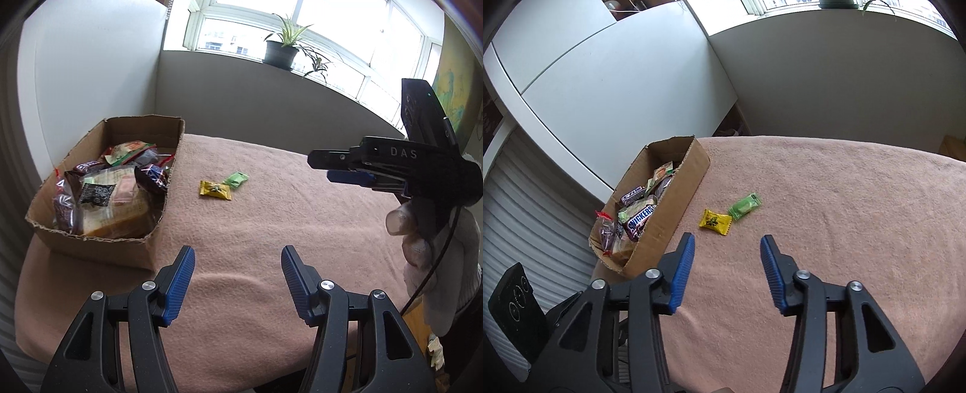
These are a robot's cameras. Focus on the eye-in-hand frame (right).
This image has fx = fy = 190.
What is the Euclidean distance between the pink cloth at (845, 211) and point (794, 195) in millimetres? Tell me briefly.
roughly 73 millimeters

Which sits closer to the camera, the pink cloth at (845, 211) or the green snack packet at (744, 206), in this frame? Tell me briefly.
The pink cloth is closer to the camera.

From point (814, 87), how far is the white cabinet at (604, 75) in millimetres? Tell me briefly.
Approximately 657 millimeters.

